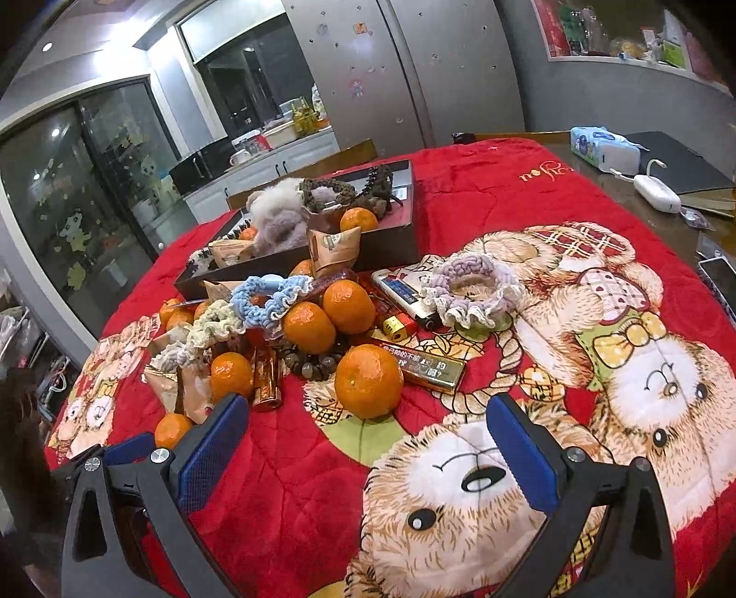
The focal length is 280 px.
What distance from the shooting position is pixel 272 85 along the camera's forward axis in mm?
1520

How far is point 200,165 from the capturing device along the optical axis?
1553mm

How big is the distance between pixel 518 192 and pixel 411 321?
0.785 feet

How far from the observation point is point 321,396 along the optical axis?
175 mm

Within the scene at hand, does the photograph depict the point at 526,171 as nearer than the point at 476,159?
Yes

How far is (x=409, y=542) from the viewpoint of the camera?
9.8cm

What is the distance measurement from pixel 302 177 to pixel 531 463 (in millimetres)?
939

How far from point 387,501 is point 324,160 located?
2.869 ft

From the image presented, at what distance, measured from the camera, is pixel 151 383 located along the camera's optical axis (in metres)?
0.184

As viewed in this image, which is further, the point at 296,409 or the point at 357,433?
the point at 296,409

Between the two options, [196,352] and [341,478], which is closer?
[341,478]

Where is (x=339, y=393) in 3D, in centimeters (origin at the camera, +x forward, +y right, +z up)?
(15.1, -1.5, -4.4)

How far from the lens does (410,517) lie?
10.8 centimetres

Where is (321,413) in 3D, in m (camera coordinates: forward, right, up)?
(0.166, -0.028, -0.062)

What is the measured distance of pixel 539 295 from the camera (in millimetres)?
177

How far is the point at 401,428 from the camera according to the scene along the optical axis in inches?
5.69

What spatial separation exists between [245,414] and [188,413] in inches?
4.29
